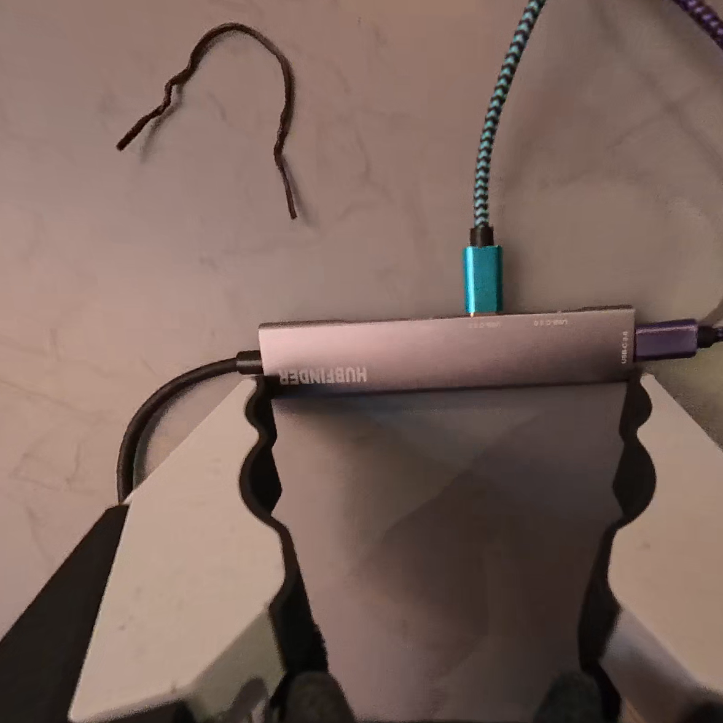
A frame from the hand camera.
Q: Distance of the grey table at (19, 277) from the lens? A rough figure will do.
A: 17cm
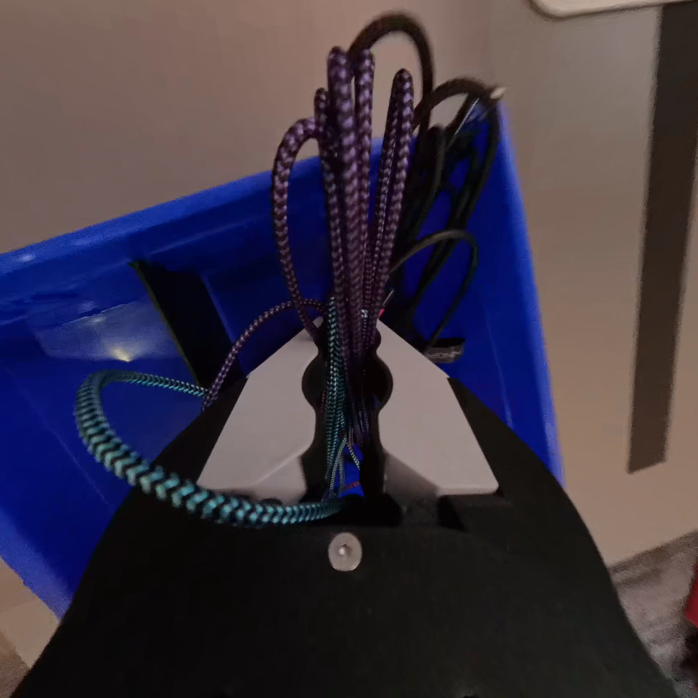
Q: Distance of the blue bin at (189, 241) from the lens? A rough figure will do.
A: 12cm
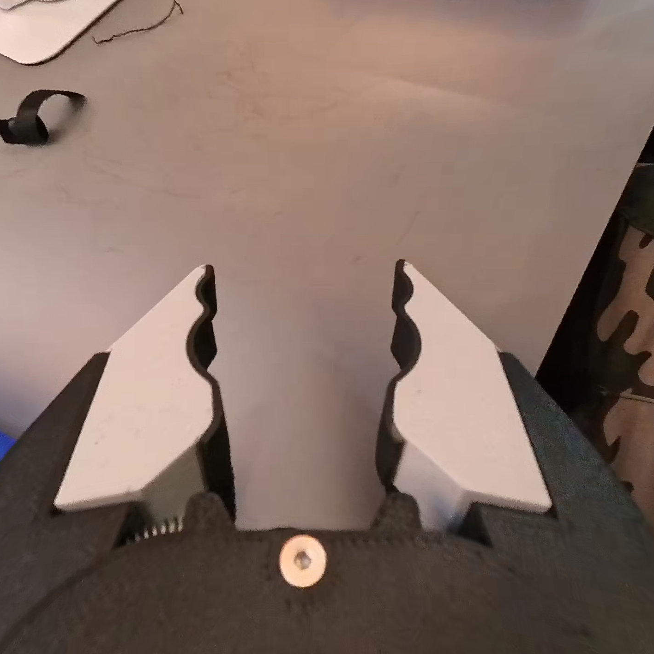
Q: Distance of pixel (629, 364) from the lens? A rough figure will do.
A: 24cm
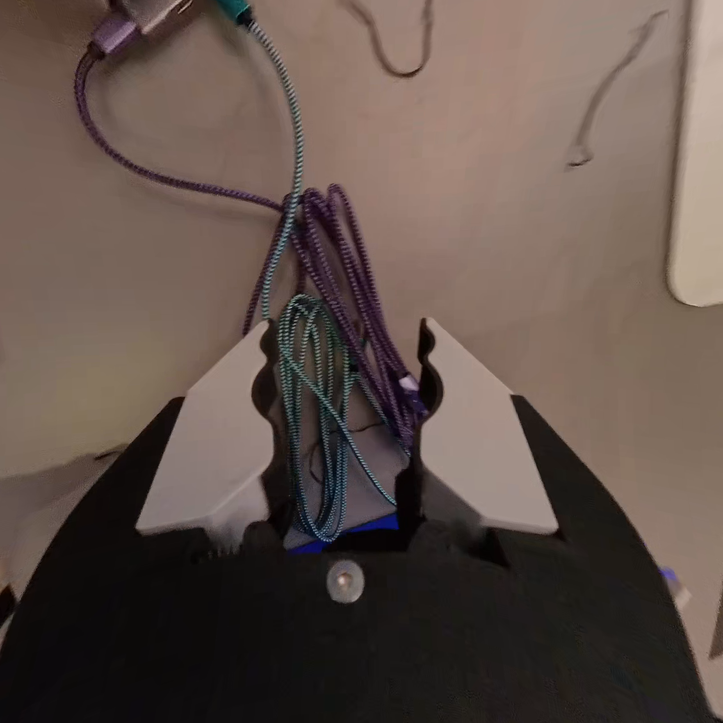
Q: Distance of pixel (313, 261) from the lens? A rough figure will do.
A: 19cm
